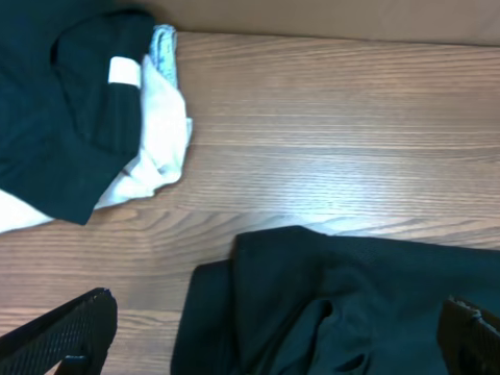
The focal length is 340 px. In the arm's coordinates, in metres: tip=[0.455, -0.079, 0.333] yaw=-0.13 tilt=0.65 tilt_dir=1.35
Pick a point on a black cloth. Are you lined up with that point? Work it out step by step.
Black cloth: at (321, 303)
Where the gripper would land if lowered vertically: (259, 265)
Offset right in the image: about 0.071 m
Offset up in the image: about -0.041 m
Image right, in the arm's axes = (cos(yaw), sin(yaw)) = (cos(-0.13), sin(-0.13)) = (0.992, -0.130)
Image up, in the arm's axes = (-sin(yaw), cos(yaw)) = (0.130, 0.992)
Move = offset right * image right + offset up * image up = 0.071 * (0.992, -0.130) + (-0.041) * (0.130, 0.992) = (0.065, -0.050) m
New position = tip + move = (0.455, -0.079) + (0.065, -0.050) = (0.520, -0.129) m
Length of the move = sqrt(0.065^2 + (-0.050)^2) = 0.082 m
Lined up (within 0.02 m)? 0.082 >= 0.02, so no
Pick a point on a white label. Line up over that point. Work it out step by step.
White label: at (124, 67)
Where the gripper would land if lowered vertically: (259, 265)
Offset right in the image: about -0.147 m
Offset up in the image: about 0.204 m
Image right, in the arm's axes = (cos(yaw), sin(yaw)) = (cos(-0.13), sin(-0.13)) = (0.992, -0.130)
Image up, in the arm's axes = (-sin(yaw), cos(yaw)) = (0.130, 0.992)
Move = offset right * image right + offset up * image up = -0.147 * (0.992, -0.130) + 0.204 * (0.130, 0.992) = (-0.119, 0.221) m
New position = tip + move = (0.455, -0.079) + (-0.119, 0.221) = (0.336, 0.142) m
Length of the move = sqrt((-0.119)^2 + 0.221^2) = 0.251 m
Lined up before the move (within 0.02 m)? 0.251 >= 0.02, so no
